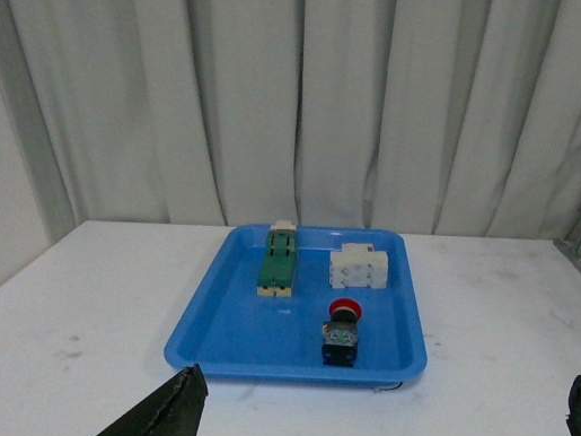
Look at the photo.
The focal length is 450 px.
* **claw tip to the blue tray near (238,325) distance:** 449 millimeters
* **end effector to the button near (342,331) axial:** 306 millimeters
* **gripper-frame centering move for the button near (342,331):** 5 millimeters left, 219 millimeters down
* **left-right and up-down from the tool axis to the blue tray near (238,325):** 127 millimeters left, 246 millimeters down
